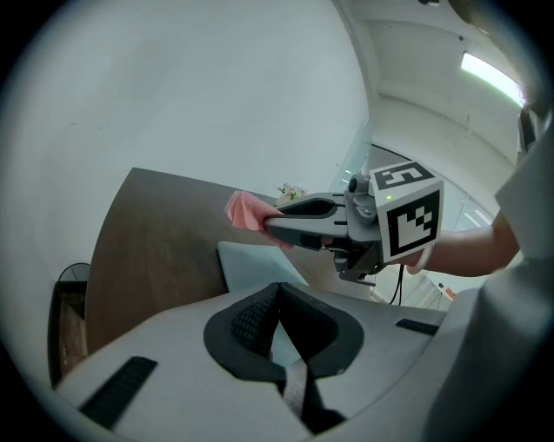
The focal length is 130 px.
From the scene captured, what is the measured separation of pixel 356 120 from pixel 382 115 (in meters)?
1.419

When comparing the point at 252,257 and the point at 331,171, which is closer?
the point at 252,257

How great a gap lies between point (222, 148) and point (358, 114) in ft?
6.401

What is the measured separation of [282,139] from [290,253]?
79.0cm

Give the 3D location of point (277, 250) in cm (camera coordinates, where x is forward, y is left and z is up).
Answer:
(31.8, -0.2, -7.3)

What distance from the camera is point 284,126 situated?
75.9cm

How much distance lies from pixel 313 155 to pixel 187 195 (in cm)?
112.2

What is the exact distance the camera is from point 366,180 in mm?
129

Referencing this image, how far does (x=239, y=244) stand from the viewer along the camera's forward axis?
10.58 inches

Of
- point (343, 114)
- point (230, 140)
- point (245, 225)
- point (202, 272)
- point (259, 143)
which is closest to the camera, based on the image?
point (245, 225)

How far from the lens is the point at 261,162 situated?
0.798 m

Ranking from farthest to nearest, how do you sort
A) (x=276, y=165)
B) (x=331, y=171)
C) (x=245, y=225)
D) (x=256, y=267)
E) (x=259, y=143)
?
1. (x=331, y=171)
2. (x=276, y=165)
3. (x=259, y=143)
4. (x=256, y=267)
5. (x=245, y=225)

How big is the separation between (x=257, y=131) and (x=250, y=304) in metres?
0.823

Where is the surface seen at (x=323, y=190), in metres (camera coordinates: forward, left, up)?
(1.642, -0.616, 0.401)

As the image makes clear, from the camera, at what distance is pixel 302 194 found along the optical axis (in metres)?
0.740

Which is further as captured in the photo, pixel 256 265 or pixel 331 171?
pixel 331 171

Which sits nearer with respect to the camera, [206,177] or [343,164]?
[206,177]

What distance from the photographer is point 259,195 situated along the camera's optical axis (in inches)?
33.54

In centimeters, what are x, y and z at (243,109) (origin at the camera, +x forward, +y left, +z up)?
(53.9, 17.5, 56.6)

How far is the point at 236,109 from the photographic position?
52.1 centimetres

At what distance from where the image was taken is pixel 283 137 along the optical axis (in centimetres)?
80.6

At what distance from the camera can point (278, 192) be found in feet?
3.463

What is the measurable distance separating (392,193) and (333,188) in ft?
6.388
